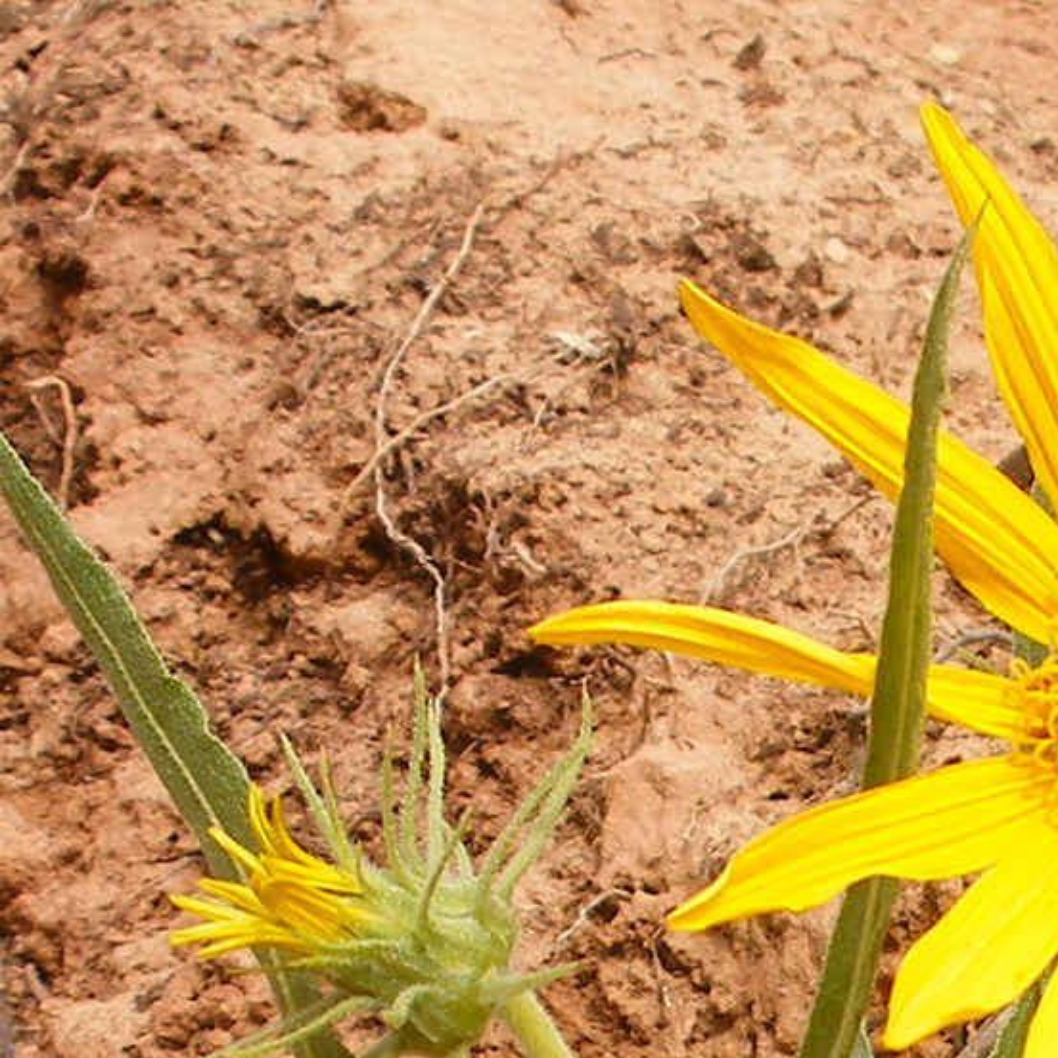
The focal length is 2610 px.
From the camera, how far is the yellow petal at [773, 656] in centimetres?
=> 18.8
